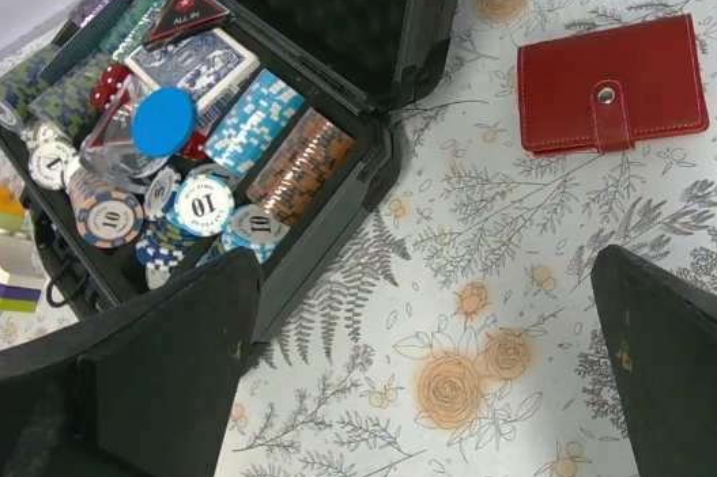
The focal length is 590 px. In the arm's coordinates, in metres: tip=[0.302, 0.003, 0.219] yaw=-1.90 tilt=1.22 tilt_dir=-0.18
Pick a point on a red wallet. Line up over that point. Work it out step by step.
Red wallet: pixel (608, 82)
Where the gripper would land: (564, 326)
Offset right in the image: about 0.040 m
Offset up in the image: about 0.136 m
Image right, in the arm's axes = (cos(yaw), sin(yaw)) = (cos(-1.90), sin(-1.90)) = (-0.323, -0.946)
Image up, in the arm's axes = (-sin(yaw), cos(yaw)) = (0.946, -0.323)
Move = offset right * image right + offset up * image up = 0.040 * (-0.323, -0.946) + 0.136 * (0.946, -0.323) = (0.116, -0.082) m
Target = tip + move = (0.302, 0.003) + (0.116, -0.082) = (0.418, -0.079) m
Distance to move = sqrt(0.116^2 + (-0.082)^2) = 0.142 m
Lined up before the move (within 0.02 m)? 0.142 >= 0.02, so no
